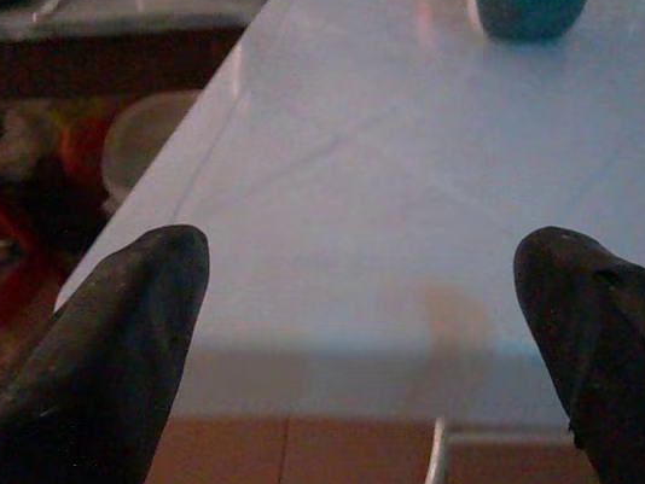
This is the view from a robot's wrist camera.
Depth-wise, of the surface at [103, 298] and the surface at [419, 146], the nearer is the surface at [103, 298].
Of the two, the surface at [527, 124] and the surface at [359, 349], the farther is the surface at [527, 124].
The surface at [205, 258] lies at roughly 105mm from the camera.
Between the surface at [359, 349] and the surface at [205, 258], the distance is 64mm.
